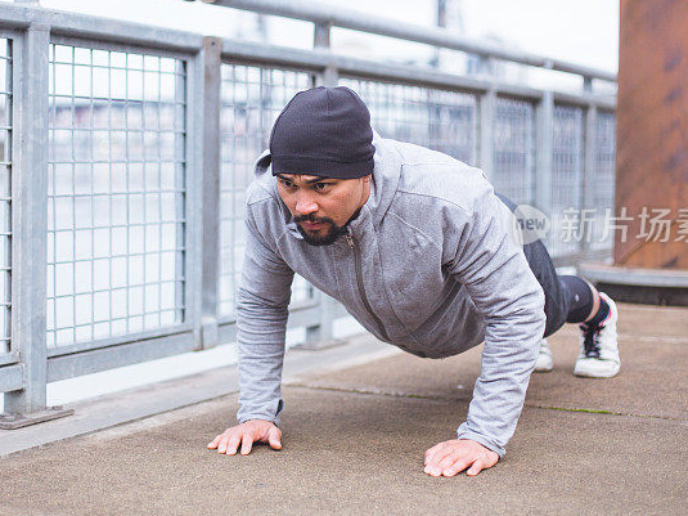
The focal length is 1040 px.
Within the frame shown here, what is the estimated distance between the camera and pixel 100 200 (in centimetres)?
343

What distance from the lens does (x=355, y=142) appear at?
2395 millimetres

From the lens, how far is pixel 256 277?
2871 millimetres

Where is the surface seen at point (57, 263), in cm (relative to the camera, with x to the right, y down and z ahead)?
(-91, 2, 326)

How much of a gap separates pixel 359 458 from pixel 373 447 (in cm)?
14

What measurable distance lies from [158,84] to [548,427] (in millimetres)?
1773

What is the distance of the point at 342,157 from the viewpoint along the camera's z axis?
94.0 inches

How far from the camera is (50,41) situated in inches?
124

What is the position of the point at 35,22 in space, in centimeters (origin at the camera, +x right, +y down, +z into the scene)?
(-92, -70, 303)

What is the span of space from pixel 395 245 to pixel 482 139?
11.4 ft

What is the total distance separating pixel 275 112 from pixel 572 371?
161cm

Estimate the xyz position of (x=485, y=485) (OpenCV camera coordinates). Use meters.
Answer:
(0.34, 0.55, 2.57)

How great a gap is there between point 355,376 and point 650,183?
2895 mm

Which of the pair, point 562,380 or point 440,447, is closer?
point 440,447

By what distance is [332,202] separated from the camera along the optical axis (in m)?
2.45

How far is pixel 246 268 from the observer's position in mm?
2907

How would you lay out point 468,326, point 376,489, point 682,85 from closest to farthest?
1. point 376,489
2. point 468,326
3. point 682,85

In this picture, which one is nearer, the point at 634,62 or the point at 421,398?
the point at 421,398

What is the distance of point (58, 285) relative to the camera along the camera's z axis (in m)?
3.28

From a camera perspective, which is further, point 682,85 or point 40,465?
point 682,85

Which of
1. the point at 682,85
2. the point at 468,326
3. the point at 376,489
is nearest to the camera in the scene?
the point at 376,489

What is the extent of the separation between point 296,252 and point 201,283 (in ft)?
4.00

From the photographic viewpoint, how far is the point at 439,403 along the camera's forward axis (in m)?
3.55
